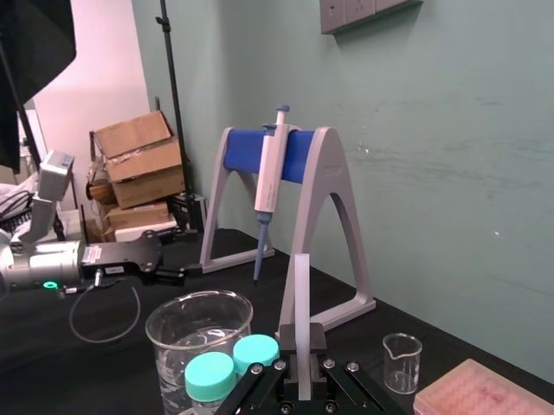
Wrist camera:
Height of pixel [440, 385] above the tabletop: 0.05 m.
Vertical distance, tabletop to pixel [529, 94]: 0.30 m.
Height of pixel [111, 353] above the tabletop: 0.00 m.
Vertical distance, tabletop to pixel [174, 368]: 0.10 m.
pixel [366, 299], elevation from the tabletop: 0.02 m.
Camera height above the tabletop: 0.29 m.
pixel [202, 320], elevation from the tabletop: 0.09 m.
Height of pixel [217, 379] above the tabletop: 0.12 m.
